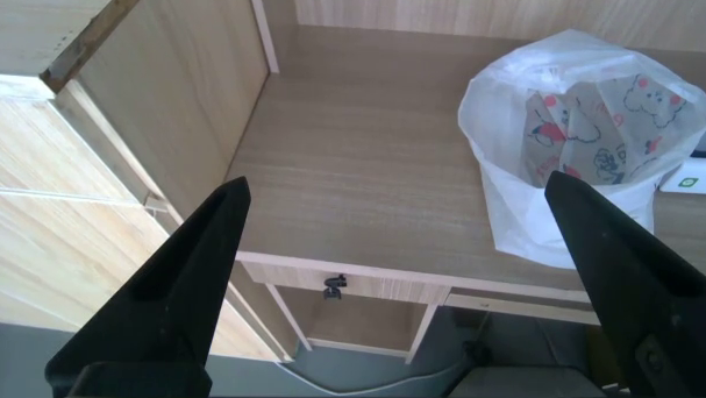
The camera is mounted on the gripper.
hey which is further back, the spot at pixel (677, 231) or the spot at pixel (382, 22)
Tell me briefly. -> The spot at pixel (382, 22) is the farther one.
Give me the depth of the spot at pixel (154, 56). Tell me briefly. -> Estimated at 33.5 centimetres.
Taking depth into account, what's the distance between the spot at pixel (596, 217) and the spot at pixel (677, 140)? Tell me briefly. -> Best guess: 44.2 centimetres.
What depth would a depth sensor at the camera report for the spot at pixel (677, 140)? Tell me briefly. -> I'd say 42.0 centimetres.
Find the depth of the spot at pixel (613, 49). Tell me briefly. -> I'd estimate 48.3 centimetres.
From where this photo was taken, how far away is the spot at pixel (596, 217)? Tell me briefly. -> Roughly 10.1 centimetres from the viewpoint.
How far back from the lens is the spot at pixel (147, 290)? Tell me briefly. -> The depth is 8.4 centimetres.
